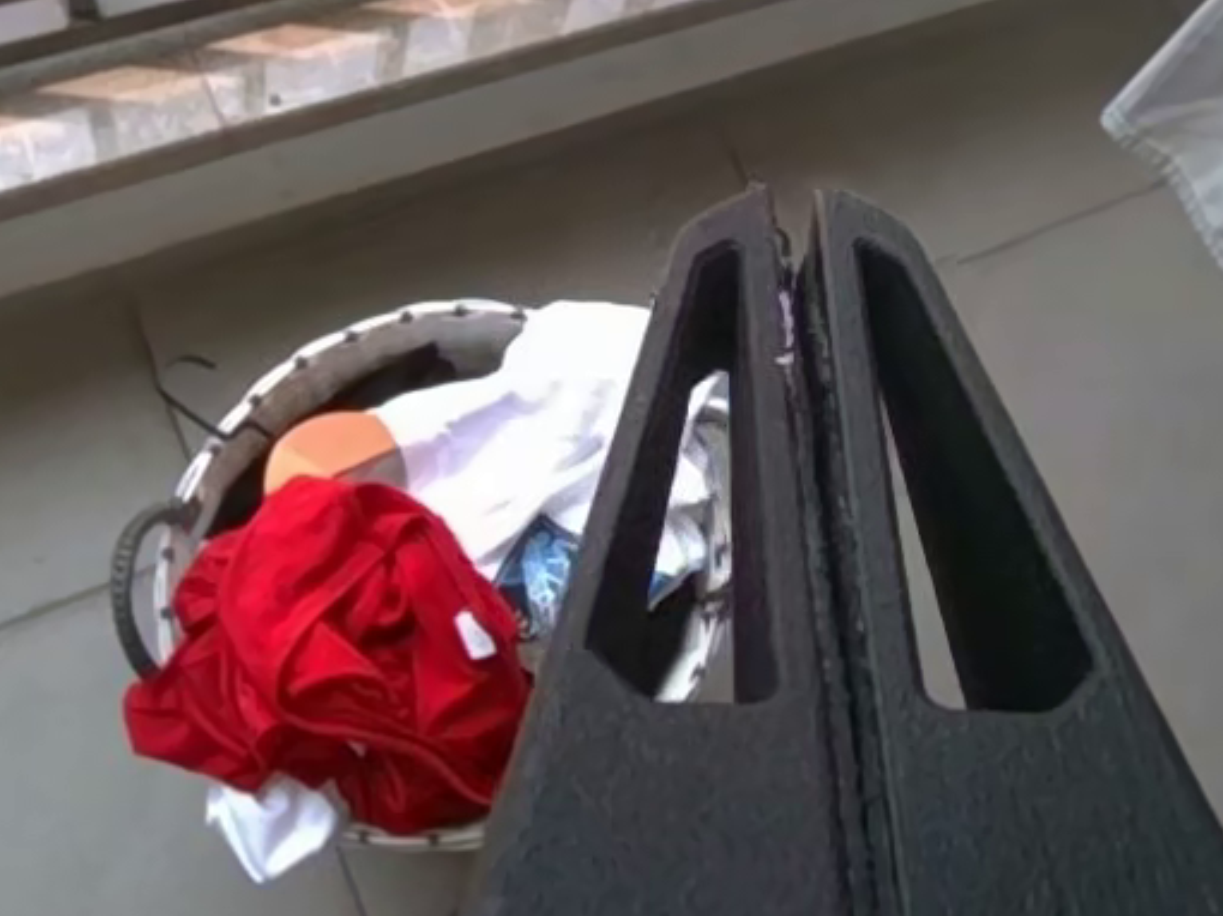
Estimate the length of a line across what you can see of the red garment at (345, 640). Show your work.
Actual size ≈ 18.4 cm
Endpoints: (300, 777), (395, 491)
Apparent size = √((395 - 300)² + (777 - 491)²) = 301 px
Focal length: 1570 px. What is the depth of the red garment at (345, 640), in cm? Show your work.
Distance from the camera = focal length × actual size / apparent size = 1570 × 18.4 / 301 = 96.0 cm
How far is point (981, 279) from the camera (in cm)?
163.8
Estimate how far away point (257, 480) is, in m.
1.093
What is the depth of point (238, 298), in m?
1.438
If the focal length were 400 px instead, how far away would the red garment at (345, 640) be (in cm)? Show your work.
Distance from the camera = focal length × actual size / apparent size = 400 × 18.4 / 301 = 24.5 cm
